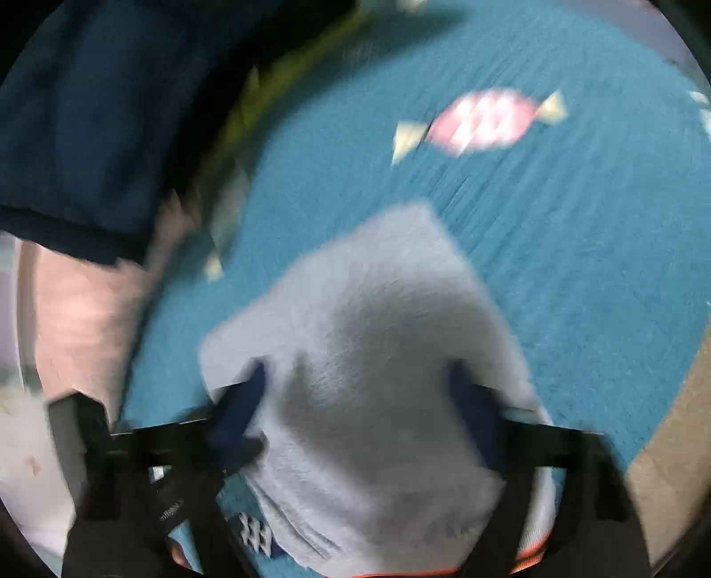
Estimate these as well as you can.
Where along the depth axis is the spot at pixel <590, 271>, counting from the camera? Reply in plain English.
The photo places the spot at pixel <590, 271> at a depth of 145 mm.

Does the spot at pixel <121, 337> appear closer to the camera than the spot at pixel <147, 344> in this picture?
yes

Camera-to-spot at pixel <281, 376> range? Reply in plain English.
The estimated depth of the spot at pixel <281, 376> from the camera is 250 mm.

Guess how far the spot at pixel <127, 295> is from the lens. Reply in plain English.
The z-distance from the camera to the spot at pixel <127, 295> is 335 mm.

How far is the spot at pixel <147, 344> from the spot at pixel <281, 376>? Reply in plain English.
The distance of the spot at pixel <147, 344> from the spot at pixel <281, 376> is about 403 mm.

